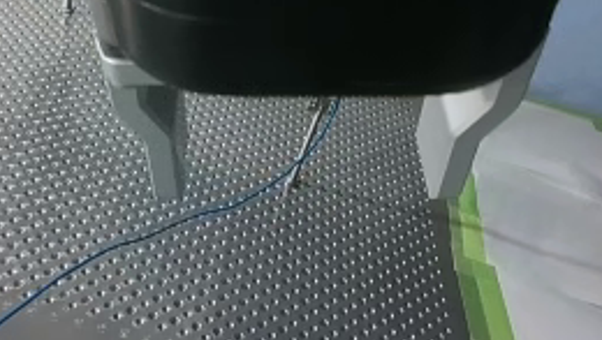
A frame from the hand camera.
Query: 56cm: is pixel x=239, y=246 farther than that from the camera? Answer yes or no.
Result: yes
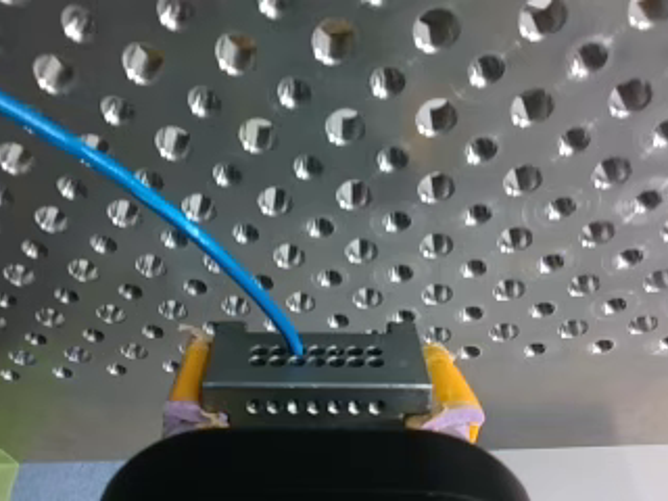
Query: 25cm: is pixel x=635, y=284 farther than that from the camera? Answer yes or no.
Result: no
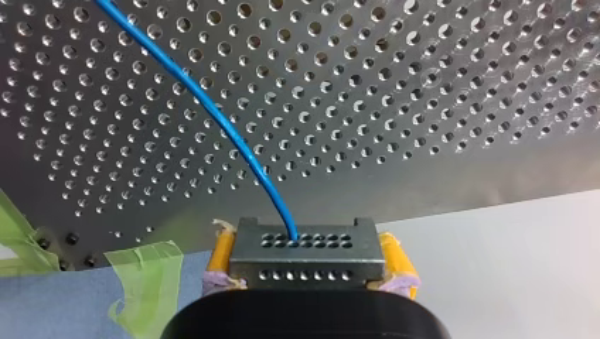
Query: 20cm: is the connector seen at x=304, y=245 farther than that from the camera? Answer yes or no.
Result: no
